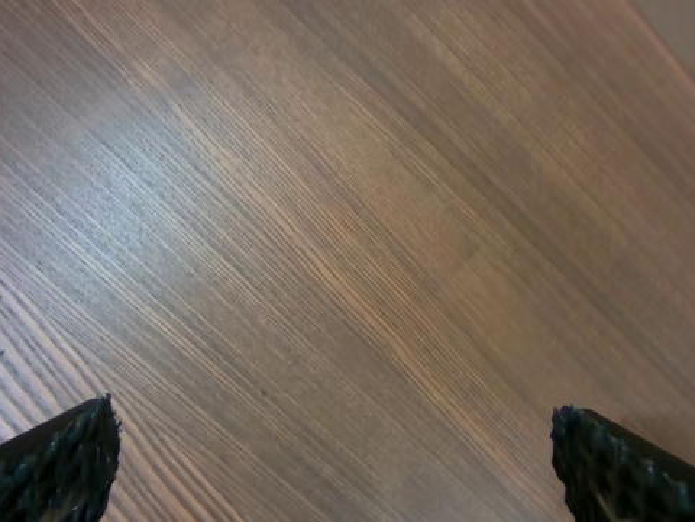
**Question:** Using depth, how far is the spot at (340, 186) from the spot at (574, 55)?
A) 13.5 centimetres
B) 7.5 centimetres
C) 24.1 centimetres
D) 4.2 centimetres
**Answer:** C

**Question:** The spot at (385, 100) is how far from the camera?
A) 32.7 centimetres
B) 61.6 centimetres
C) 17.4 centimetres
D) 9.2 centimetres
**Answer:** A

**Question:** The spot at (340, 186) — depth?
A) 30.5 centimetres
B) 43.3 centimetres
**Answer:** A

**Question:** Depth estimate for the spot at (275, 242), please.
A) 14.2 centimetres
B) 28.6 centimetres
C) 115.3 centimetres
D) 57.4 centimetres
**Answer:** B

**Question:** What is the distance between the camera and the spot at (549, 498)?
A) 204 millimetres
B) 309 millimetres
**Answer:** B

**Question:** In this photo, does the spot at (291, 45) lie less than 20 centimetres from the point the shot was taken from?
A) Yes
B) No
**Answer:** B

